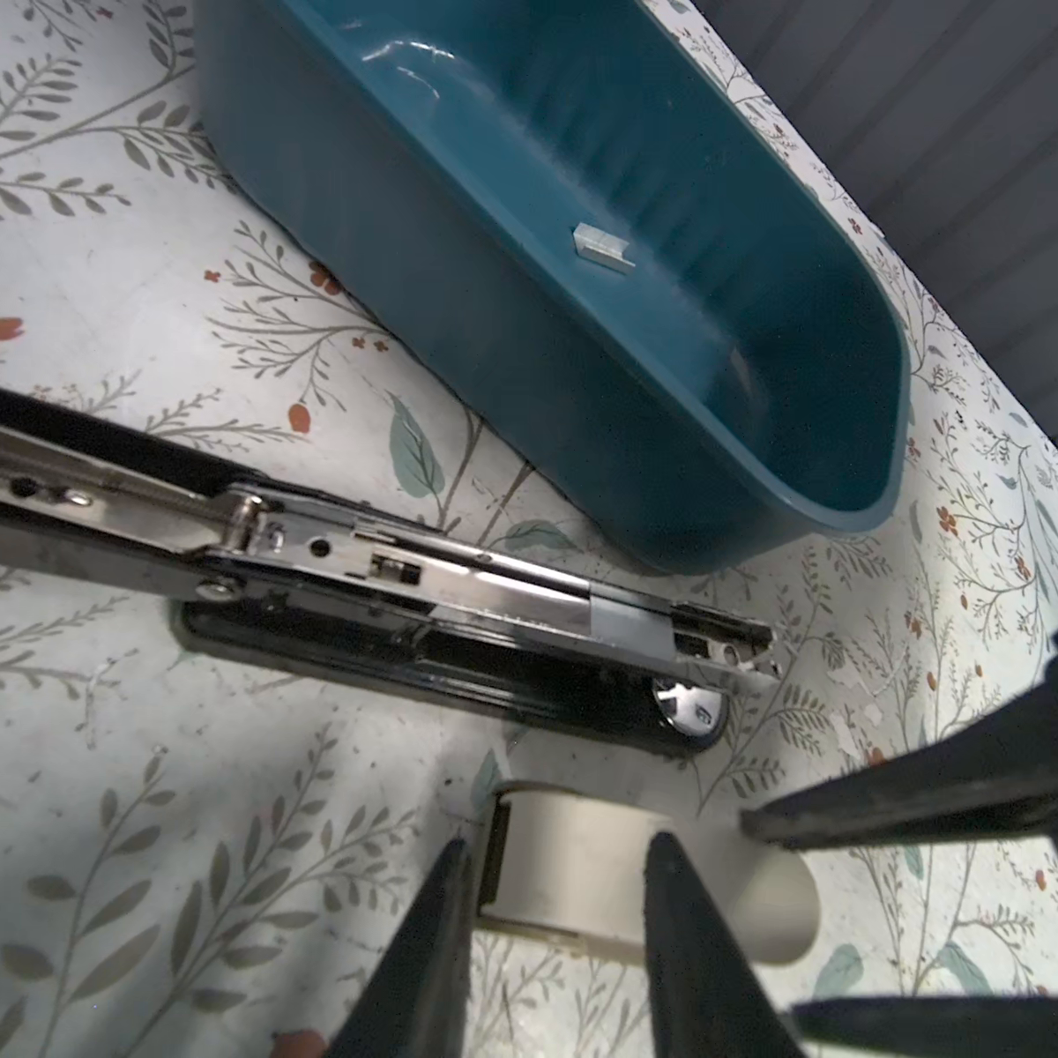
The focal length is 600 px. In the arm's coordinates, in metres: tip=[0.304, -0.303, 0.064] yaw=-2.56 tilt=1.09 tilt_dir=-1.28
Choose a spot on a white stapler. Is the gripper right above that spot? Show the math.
White stapler: at (571, 880)
Where the gripper would land: (482, 880)
Error right in the picture ≈ 0.015 m
Error up in the picture ≈ 0.000 m
Picture right, in the arm's axes = (cos(yaw), sin(yaw)) = (cos(-2.56), sin(-2.56)) = (-0.836, -0.549)
Picture up, in the arm's axes = (-sin(yaw), cos(yaw)) = (0.549, -0.836)
Move = error right × picture right + error up × picture up = 0.015 × (-0.836, -0.549) + 0.000 × (0.549, -0.836) = (-0.013, -0.008) m
New position = tip + move = (0.304, -0.303) + (-0.013, -0.008) = (0.291, -0.311) m
Length of the move = √((-0.013)² + (-0.008)²) = 0.015 m
Lined up (within 0.02 m)? 0.015 < 0.02, so yes
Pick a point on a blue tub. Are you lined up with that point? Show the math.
Blue tub: at (370, 275)
Where the gripper would land: (482, 880)
Error right in the picture ≈ -0.044 m
Error up in the picture ≈ 0.138 m
Picture right, in the arm's axes = (cos(yaw), sin(yaw)) = (cos(-2.56), sin(-2.56)) = (-0.836, -0.549)
Picture up, in the arm's axes = (-sin(yaw), cos(yaw)) = (0.549, -0.836)
Move = error right × picture right + error up × picture up = -0.044 × (-0.836, -0.549) + 0.138 × (0.549, -0.836) = (0.113, -0.091) m
New position = tip + move = (0.304, -0.303) + (0.113, -0.091) = (0.417, -0.394) m
Length of the move = √(0.113² + (-0.091)²) = 0.145 m
Lined up (within 0.02 m)? 0.145 ≥ 0.02, so no
